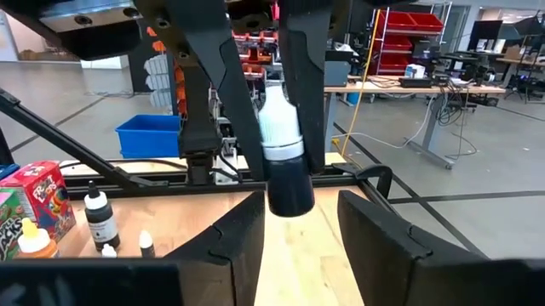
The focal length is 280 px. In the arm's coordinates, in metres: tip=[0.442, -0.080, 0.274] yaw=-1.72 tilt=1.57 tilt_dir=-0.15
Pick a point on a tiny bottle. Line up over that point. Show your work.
Tiny bottle: pixel (285, 153)
Spot straight below the gripper: (300, 200)
Gap right in the picture: about -0.007 m
Gap up in the picture: about -0.003 m
Picture right, in the arm's axes = (cos(yaw), sin(yaw)) = (cos(-1.72), sin(-1.72)) = (-0.149, -0.989)
Picture up, in the arm's axes = (-sin(yaw), cos(yaw)) = (0.989, -0.149)
Move = gap right * picture right + gap up * picture up = -0.007 * (-0.149, -0.989) + (-0.003) * (0.989, -0.149) = (-0.002, 0.007) m
New position = tip + move = (0.442, -0.080) + (-0.002, 0.007) = (0.440, -0.073) m
Distance to move = sqrt((-0.002)^2 + 0.007^2) = 0.007 m
Lined up before the move (within 0.02 m)? 0.007 < 0.02, so yes
